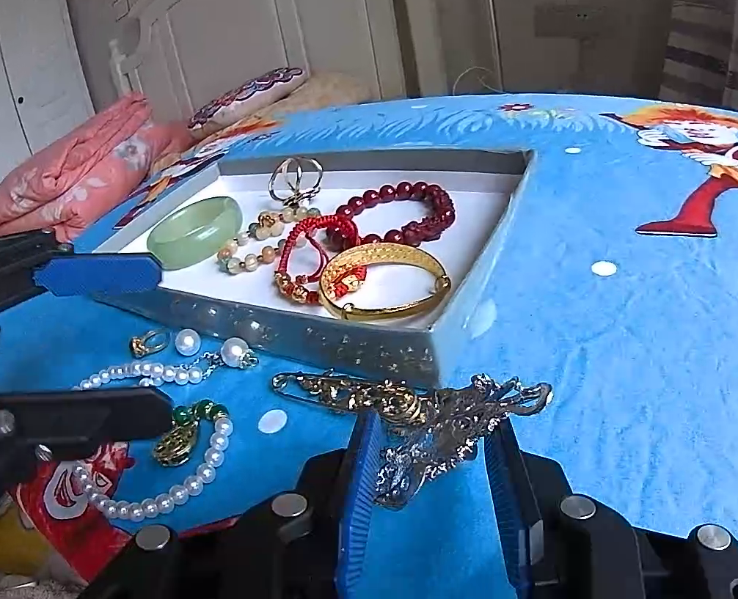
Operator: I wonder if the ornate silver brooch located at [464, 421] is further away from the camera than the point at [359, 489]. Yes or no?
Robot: yes
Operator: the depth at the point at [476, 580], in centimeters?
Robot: It's about 10.7 centimeters away.
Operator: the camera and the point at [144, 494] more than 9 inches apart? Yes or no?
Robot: no
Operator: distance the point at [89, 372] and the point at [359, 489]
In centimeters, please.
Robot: About 22.5 centimeters, straight-line.
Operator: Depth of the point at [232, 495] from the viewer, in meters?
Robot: 0.150 meters from the camera.
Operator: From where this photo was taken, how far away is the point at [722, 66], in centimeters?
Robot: The point at [722, 66] sits about 54.4 centimeters away.
